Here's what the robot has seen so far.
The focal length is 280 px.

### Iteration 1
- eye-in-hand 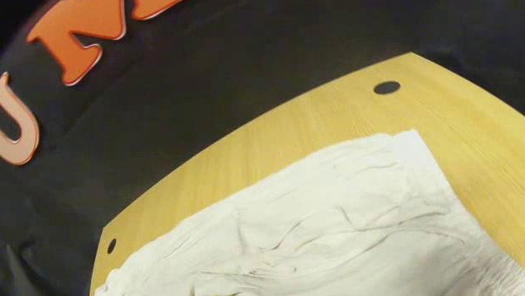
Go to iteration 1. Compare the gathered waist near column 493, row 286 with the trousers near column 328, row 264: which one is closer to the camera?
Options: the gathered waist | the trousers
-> the gathered waist

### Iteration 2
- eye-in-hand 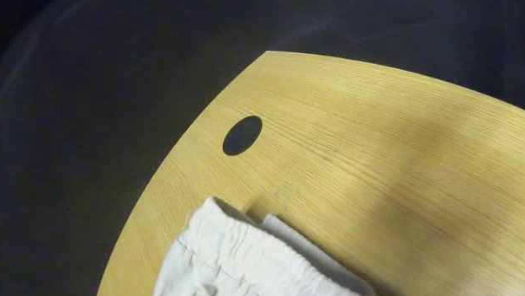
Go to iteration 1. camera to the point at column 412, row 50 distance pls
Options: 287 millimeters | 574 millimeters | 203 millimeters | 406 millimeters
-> 574 millimeters
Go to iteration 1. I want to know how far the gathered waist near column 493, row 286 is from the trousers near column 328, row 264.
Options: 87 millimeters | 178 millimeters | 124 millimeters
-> 178 millimeters
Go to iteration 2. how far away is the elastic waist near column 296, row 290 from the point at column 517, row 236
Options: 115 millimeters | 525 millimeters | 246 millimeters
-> 115 millimeters
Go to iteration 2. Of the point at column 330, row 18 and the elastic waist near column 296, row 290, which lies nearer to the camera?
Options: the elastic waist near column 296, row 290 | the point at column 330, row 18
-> the elastic waist near column 296, row 290
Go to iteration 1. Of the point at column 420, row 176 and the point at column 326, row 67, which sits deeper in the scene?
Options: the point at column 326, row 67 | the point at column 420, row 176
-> the point at column 326, row 67
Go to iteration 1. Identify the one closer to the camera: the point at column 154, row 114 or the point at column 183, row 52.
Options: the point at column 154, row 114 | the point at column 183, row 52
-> the point at column 183, row 52
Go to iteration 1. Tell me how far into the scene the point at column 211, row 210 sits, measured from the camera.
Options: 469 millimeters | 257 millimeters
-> 469 millimeters
